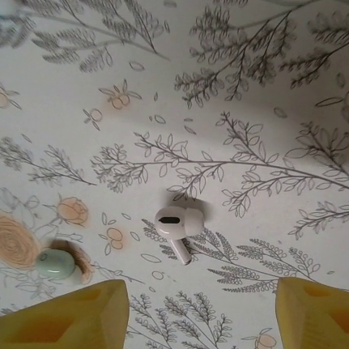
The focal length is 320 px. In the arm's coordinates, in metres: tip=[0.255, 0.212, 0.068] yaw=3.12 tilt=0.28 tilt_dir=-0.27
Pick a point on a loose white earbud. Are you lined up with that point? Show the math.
Loose white earbud: pixel (178, 222)
Spot straight below the gripper: (233, 207)
Error right in the picture ≈ -0.022 m
Error up in the picture ≈ -0.003 m
Picture right, in the arm's axes = (cos(yaw), sin(yaw)) = (cos(3.12), sin(3.12)) = (-1.000, 0.022)
Picture up, in the arm's axes = (-sin(yaw), cos(yaw)) = (-0.022, -1.000)
Move = error right * picture right + error up * picture up = -0.022 * (-1.000, 0.022) + (-0.003) * (-0.022, -1.000) = (0.022, 0.003) m
Goal = tip + move = (0.255, 0.212) + (0.022, 0.003) = (0.277, 0.215) m
Distance to move = sqrt(0.022^2 + 0.003^2) = 0.022 m
Lined up (within 0.02 m)? 0.022 >= 0.02, so no
